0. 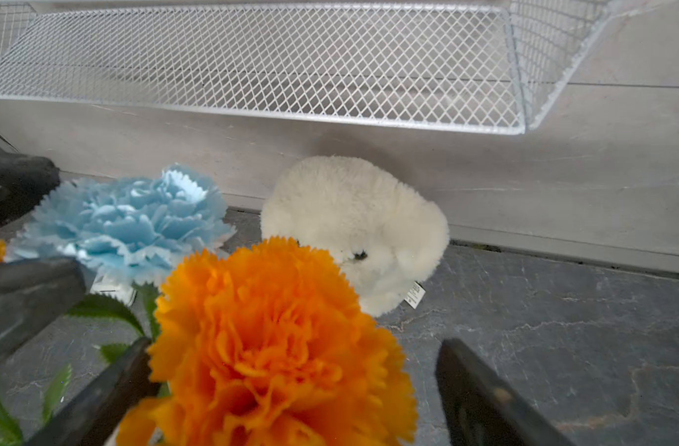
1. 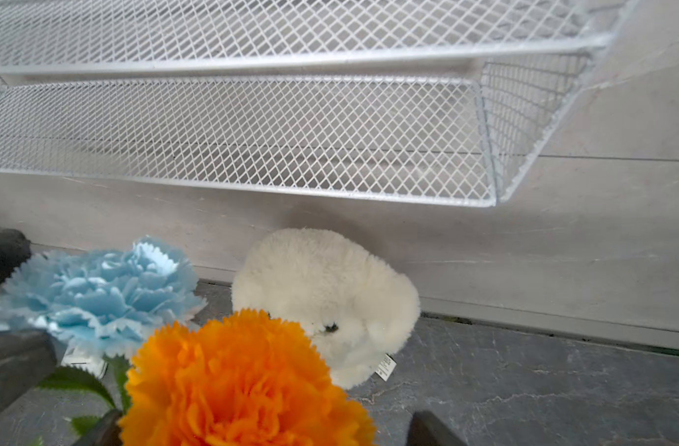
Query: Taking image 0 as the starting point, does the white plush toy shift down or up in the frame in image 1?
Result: Down
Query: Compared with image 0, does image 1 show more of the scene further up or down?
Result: Up
